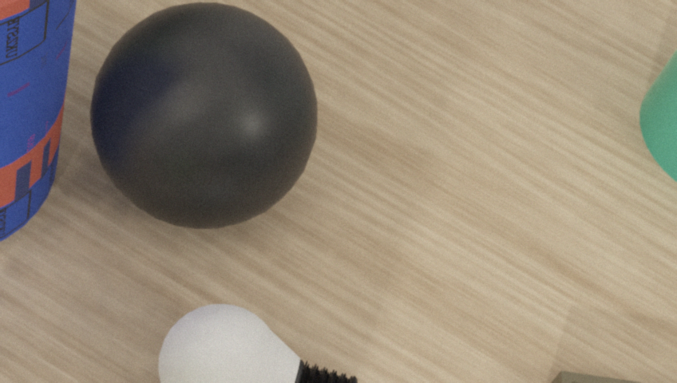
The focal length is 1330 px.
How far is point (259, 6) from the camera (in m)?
0.468
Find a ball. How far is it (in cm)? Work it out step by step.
Position in the image: (203, 115)
Endpoints: (89, 115), (317, 115)
Span in the image = 317 - 89 = 228 px
True span ~ 6.5 cm
Depth = focal length * true span / span in the image = 1330 * 6.5 / 228 = 37.9 cm
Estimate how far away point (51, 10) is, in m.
0.318
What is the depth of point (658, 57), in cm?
50.2
